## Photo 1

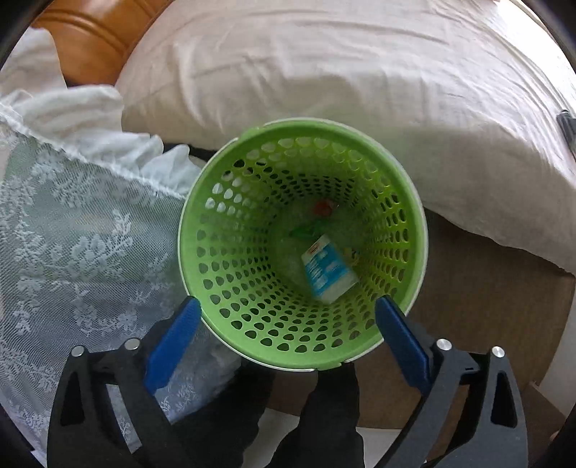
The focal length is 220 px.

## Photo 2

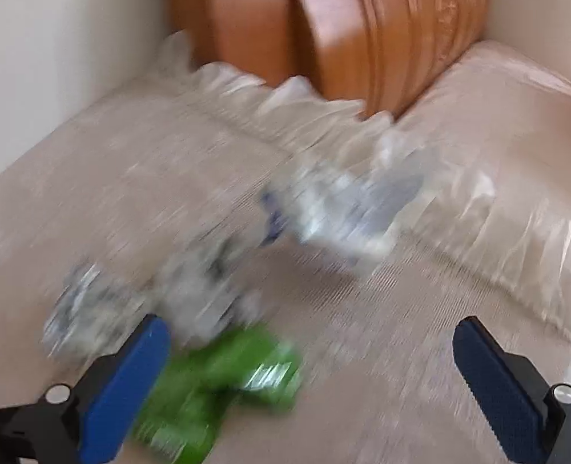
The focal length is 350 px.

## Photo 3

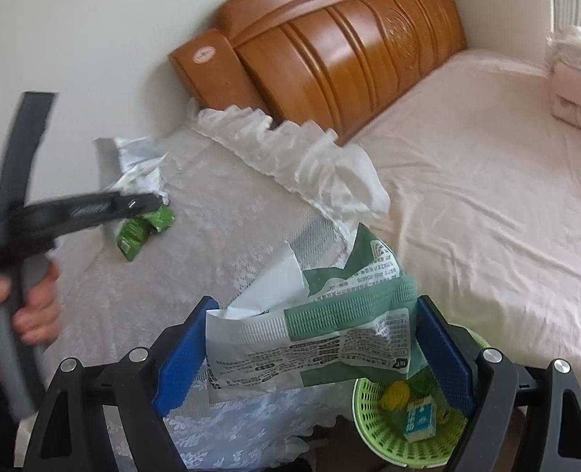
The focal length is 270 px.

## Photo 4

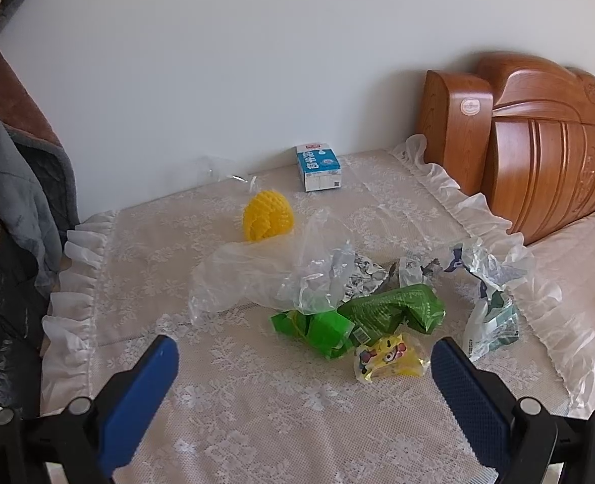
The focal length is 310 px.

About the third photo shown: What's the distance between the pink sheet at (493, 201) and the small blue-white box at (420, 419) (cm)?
54
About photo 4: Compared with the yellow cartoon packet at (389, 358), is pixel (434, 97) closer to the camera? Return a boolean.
false
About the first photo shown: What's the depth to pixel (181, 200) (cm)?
24
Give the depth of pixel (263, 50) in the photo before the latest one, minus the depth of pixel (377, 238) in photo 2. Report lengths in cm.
40
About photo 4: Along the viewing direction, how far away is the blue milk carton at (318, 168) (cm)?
51
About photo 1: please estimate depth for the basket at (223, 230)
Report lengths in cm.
31
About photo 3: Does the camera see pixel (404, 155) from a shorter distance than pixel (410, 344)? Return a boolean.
false
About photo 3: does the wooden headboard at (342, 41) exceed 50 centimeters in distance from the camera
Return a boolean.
true
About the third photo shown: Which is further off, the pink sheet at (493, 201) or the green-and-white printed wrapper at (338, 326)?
pink sheet
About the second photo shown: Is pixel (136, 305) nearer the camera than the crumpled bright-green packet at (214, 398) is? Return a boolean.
false
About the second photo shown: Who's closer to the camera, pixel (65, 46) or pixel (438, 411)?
pixel (438, 411)
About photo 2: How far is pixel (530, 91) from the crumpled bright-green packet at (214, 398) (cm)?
138
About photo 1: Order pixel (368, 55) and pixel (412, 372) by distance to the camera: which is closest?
pixel (412, 372)
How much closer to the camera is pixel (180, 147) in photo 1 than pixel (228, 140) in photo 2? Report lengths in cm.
7
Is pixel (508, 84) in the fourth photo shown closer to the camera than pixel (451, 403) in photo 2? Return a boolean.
false
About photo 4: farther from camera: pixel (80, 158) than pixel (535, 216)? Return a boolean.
false
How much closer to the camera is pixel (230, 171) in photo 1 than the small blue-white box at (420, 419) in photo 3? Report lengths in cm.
19
